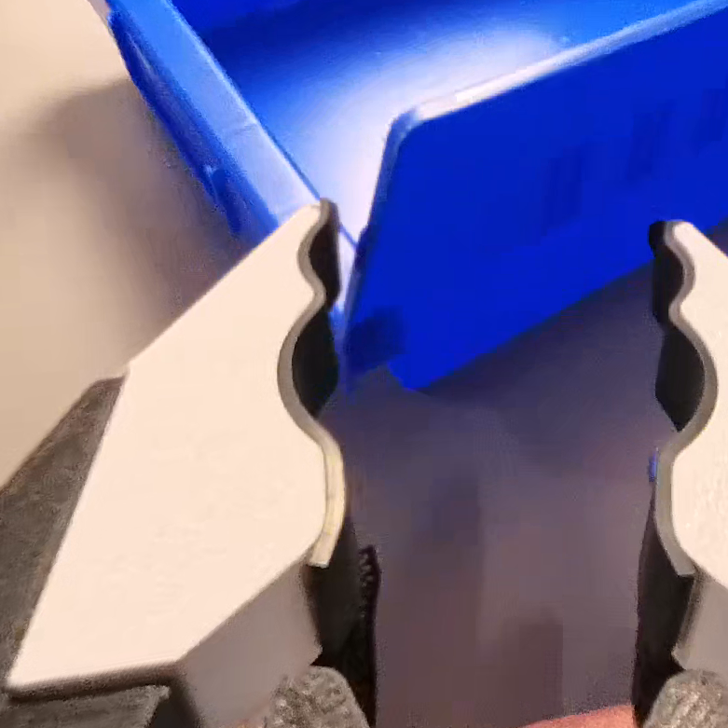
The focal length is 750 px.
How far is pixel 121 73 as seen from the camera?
29.1 centimetres

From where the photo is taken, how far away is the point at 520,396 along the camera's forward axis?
0.20 m

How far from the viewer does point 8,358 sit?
0.22 metres

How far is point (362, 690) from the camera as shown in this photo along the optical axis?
0.17 meters

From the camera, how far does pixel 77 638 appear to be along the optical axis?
72mm
